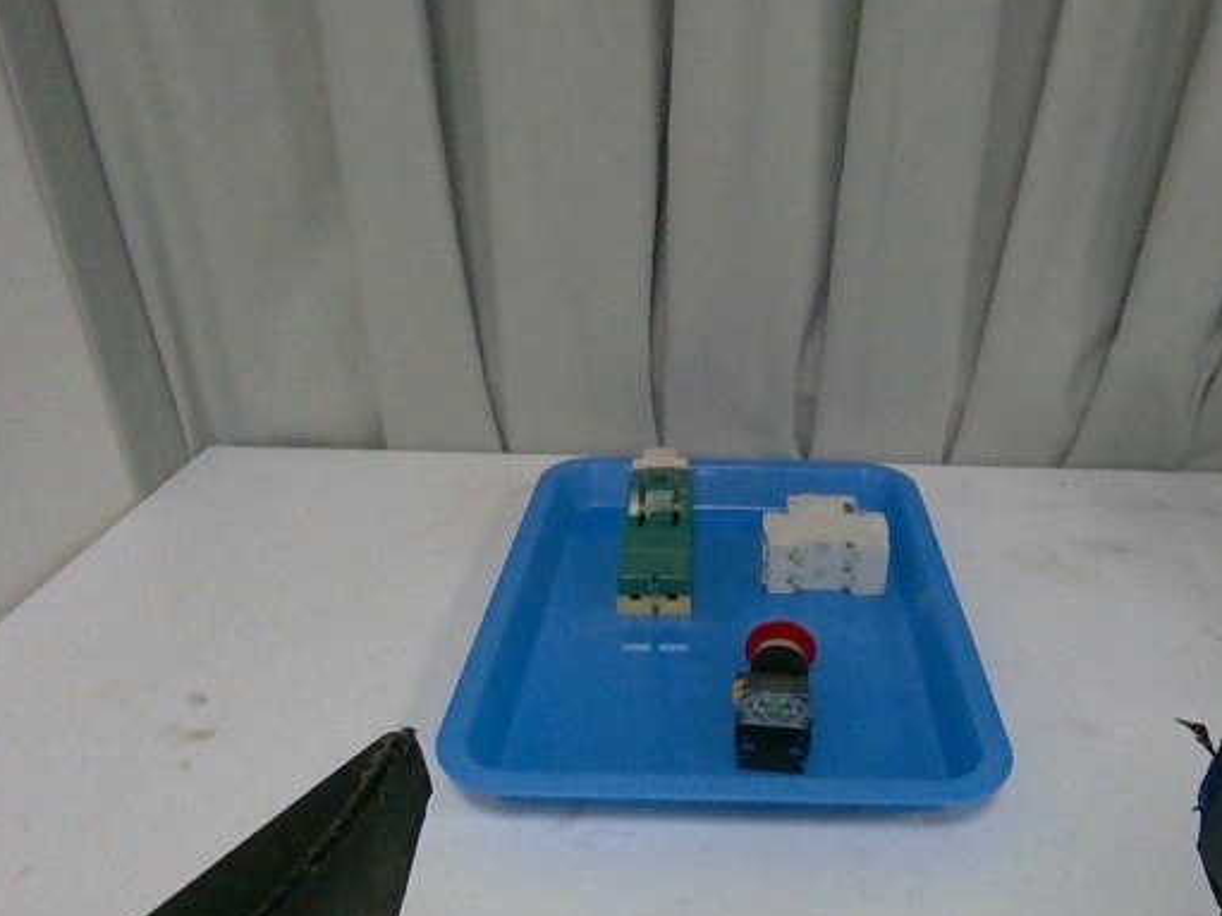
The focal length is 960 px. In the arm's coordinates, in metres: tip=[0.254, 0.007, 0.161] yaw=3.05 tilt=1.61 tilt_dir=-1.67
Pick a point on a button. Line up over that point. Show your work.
Button: pixel (773, 697)
Going straight down, the gripper lands: below the image
Offset right in the image ≈ 0.028 m
Offset up in the image ≈ 0.290 m
Image right, in the arm's axes = (cos(yaw), sin(yaw)) = (cos(3.05), sin(3.05)) = (-0.996, 0.091)
Image up, in the arm's axes = (-sin(yaw), cos(yaw)) = (-0.091, -0.996)
Move = offset right · image right + offset up · image up = 0.028 · (-0.996, 0.091) + 0.290 · (-0.091, -0.996) = (-0.054, -0.286) m
Target = tip + move = (0.254, 0.007) + (-0.054, -0.286) = (0.200, -0.279) m
Length of the move = √((-0.054)² + (-0.286)²) = 0.291 m
Lined up before moving (within 0.02 m)? 0.291 ≥ 0.02, so no
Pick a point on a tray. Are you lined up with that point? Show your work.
Tray: pixel (486, 744)
Going straight down, the gripper lands: below the image
Offset right in the image ≈ -0.109 m
Offset up in the image ≈ 0.274 m
Image right, in the arm's axes = (cos(yaw), sin(yaw)) = (cos(3.05), sin(3.05)) = (-0.996, 0.091)
Image up, in the arm's axes = (-sin(yaw), cos(yaw)) = (-0.091, -0.996)
Move = offset right · image right + offset up · image up = -0.109 · (-0.996, 0.091) + 0.274 · (-0.091, -0.996) = (0.084, -0.283) m
Target = tip + move = (0.254, 0.007) + (0.084, -0.283) = (0.338, -0.276) m
Length of the move = √(0.084² + (-0.283)²) = 0.295 m
Lined up (within 0.02 m)? 0.295 ≥ 0.02, so no
